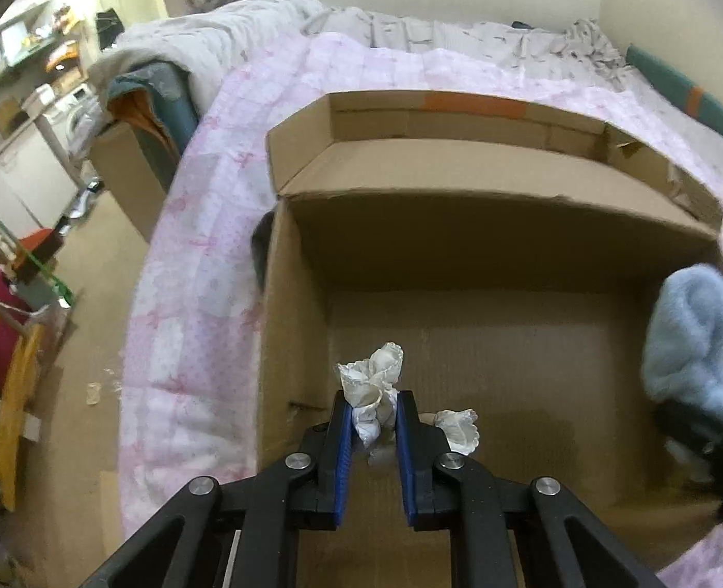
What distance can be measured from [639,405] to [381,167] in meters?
0.254

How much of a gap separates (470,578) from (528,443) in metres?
0.163

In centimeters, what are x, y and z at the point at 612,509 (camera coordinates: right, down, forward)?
(18.1, 15.2, 13.4)

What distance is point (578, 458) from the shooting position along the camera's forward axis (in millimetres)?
158

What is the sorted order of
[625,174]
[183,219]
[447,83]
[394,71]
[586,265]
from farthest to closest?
[394,71] → [447,83] → [183,219] → [625,174] → [586,265]

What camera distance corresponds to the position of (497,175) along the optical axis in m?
0.141

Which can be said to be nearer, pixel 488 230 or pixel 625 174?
pixel 488 230

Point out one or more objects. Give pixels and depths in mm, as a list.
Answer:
- white cloth (372, 388): 110 mm
- cardboard box (294, 336): 134 mm

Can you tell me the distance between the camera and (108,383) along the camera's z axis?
0.770 meters

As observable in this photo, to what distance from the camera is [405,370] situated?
196 millimetres

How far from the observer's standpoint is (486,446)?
0.561 ft

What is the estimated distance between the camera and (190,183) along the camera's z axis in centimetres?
30.7

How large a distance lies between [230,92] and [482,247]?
419 mm

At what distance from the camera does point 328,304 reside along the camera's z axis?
210 millimetres

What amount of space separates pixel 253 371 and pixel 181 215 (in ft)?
0.641

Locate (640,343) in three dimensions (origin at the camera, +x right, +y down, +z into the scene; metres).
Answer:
(0.228, 0.036, 0.184)

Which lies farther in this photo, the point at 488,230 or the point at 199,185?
the point at 199,185

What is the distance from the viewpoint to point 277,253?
0.118 meters
